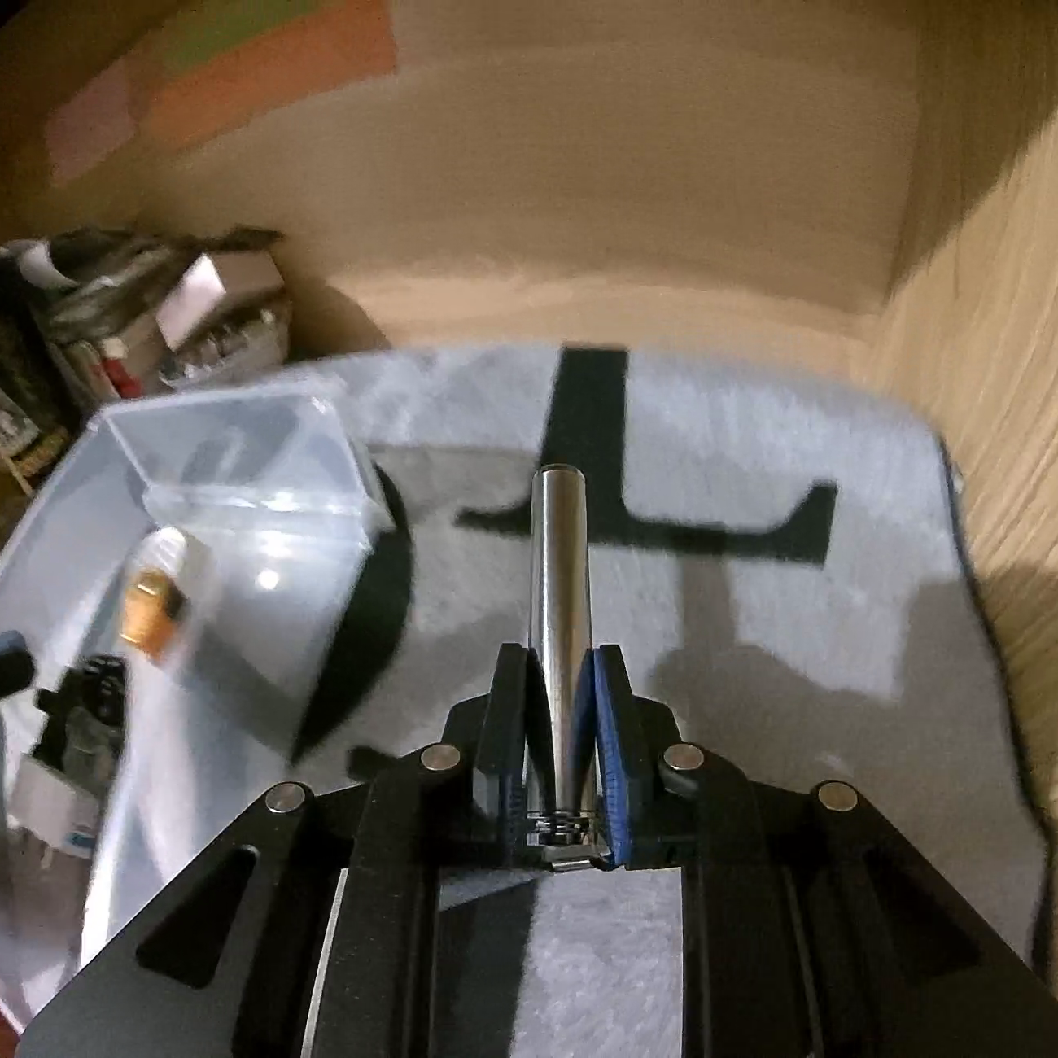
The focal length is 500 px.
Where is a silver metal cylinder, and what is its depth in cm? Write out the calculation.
Location: (561, 587)
Edges: (532, 655), (587, 653)
Size in the image = √((587 − 532)² + (655 − 653)²) = 55 px
True size ≈ 1.3 cm
Depth = focal length × true size / size in the image = 500 × 1.3 / 55 = 11.8 cm
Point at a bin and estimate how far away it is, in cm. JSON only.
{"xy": [243, 456], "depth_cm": 19.1}
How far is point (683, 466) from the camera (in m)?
0.233
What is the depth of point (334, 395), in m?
0.161
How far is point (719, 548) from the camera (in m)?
0.202
